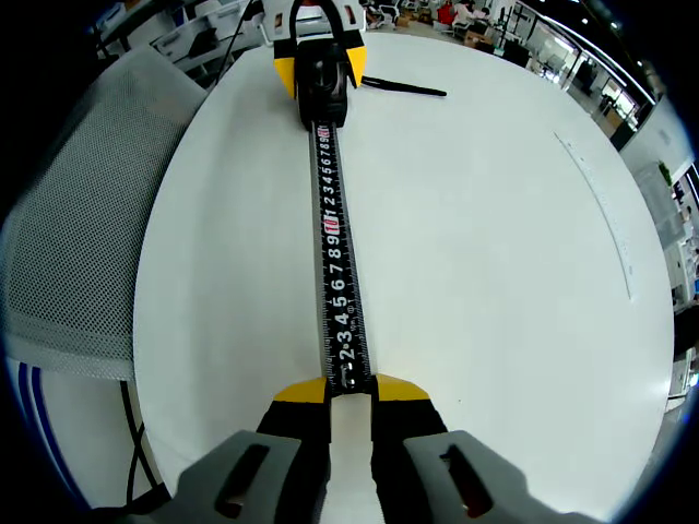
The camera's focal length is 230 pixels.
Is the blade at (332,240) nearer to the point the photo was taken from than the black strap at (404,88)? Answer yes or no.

Yes

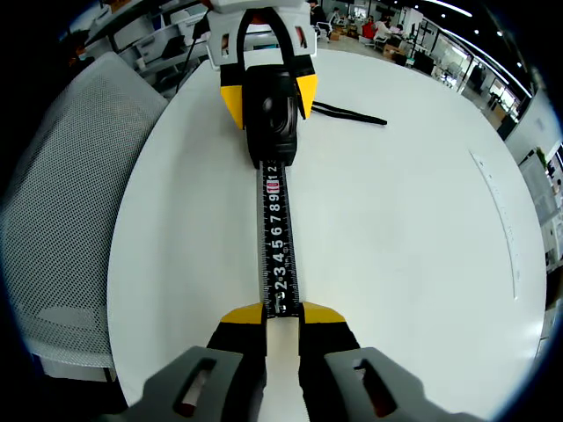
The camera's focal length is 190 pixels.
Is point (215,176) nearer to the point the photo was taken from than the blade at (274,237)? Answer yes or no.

No

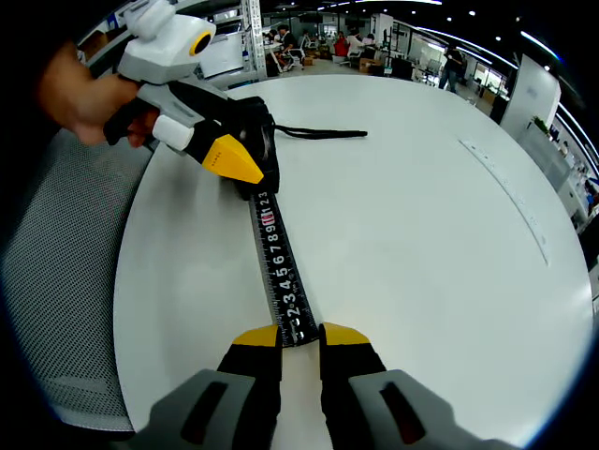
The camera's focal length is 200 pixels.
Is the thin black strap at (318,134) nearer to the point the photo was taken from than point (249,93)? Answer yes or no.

Yes

